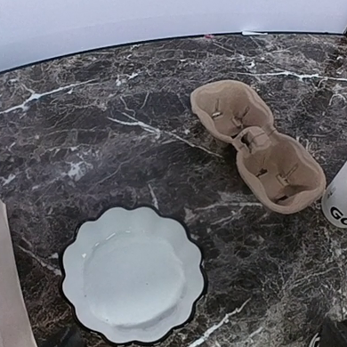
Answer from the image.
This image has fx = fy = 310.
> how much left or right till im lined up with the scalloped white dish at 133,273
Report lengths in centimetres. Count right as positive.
-6.6
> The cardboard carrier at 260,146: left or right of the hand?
right
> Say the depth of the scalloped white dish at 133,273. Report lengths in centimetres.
30.4
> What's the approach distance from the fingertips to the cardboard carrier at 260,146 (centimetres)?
29.8
